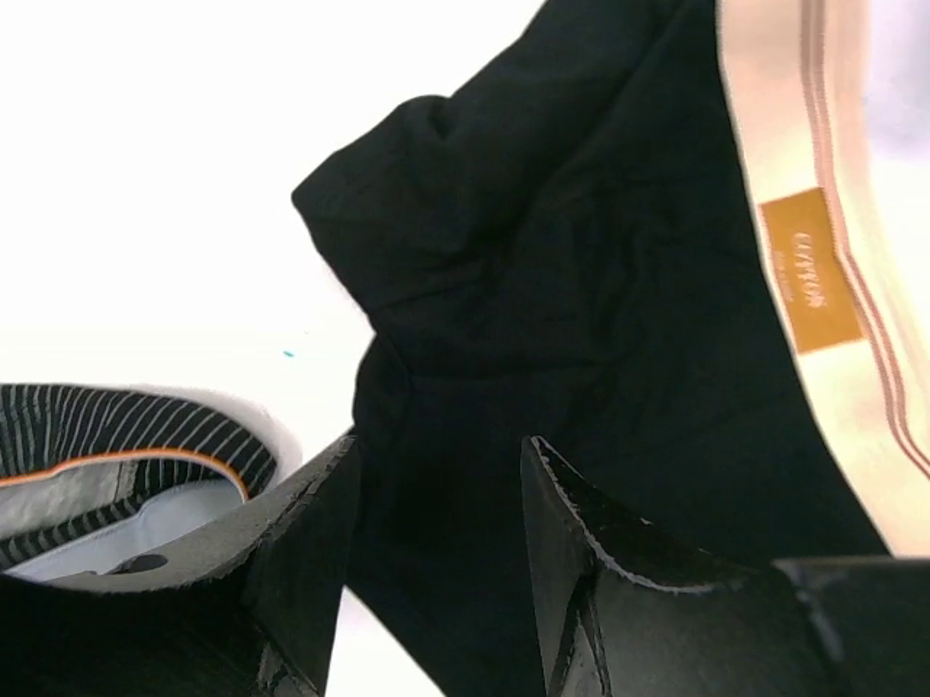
Query: how far left or right do the fingers have to go to be in line with the ochre label seen at (815, 291)
A rough figure will do.
Result: Close to 134 mm to the right.
Query: How far from the tips of my gripper is the black cloth seen at (538, 233)? A rough figure will do.
Result: I estimate 93 mm.
Query: How far ahead of the fingertips is the ochre label seen at (815, 291), measured along the gripper's pointing direction? A rough figure will do.
Result: Estimated 73 mm.
